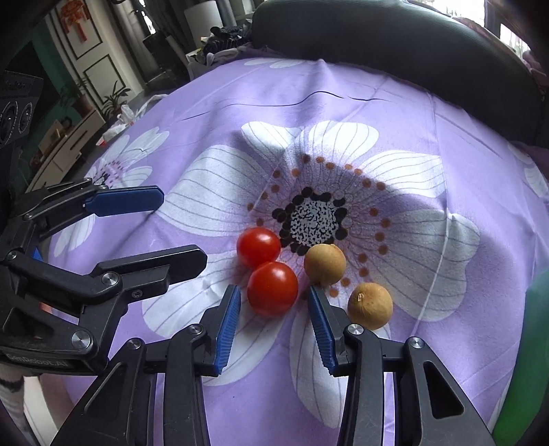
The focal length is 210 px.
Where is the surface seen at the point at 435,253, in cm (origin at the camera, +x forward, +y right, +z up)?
(10.1, 9.9, -1.1)

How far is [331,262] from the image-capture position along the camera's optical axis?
115 millimetres

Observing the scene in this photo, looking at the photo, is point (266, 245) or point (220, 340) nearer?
point (220, 340)

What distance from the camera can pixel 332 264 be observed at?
11.5 centimetres

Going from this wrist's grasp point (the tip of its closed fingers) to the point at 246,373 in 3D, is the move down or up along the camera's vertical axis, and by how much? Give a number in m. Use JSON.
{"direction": "down", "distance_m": 0.046}

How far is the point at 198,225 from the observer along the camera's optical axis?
146 millimetres

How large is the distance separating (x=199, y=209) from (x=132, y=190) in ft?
0.172

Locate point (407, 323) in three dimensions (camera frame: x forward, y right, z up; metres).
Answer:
(0.102, 0.081, -0.053)

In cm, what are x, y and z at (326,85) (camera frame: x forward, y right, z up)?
(22.1, 7.0, 19.8)

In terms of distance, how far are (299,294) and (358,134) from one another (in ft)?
0.476

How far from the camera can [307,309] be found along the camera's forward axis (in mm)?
122

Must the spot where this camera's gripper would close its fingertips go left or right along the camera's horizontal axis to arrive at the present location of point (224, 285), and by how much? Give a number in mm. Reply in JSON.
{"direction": "left", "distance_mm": 33}

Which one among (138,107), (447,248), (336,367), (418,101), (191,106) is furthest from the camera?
(138,107)

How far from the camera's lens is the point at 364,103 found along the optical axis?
0.698ft

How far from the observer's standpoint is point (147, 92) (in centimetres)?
156.3

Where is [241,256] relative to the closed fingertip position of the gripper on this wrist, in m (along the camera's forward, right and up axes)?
(0.001, -0.021, 0.023)

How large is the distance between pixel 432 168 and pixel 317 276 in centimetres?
12.8

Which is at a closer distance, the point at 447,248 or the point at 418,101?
the point at 447,248

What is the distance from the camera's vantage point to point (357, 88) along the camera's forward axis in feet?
0.782

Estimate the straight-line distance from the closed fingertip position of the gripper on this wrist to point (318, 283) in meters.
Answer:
0.028

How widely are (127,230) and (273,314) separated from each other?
0.136 m

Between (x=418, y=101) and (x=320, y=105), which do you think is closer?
(x=320, y=105)

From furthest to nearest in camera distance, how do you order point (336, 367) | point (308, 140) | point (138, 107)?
point (138, 107) > point (308, 140) > point (336, 367)

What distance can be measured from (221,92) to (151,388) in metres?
0.362

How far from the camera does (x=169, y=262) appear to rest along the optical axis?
0.085 metres

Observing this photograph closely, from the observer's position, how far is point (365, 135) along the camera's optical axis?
0.163 meters

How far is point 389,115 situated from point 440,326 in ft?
0.737
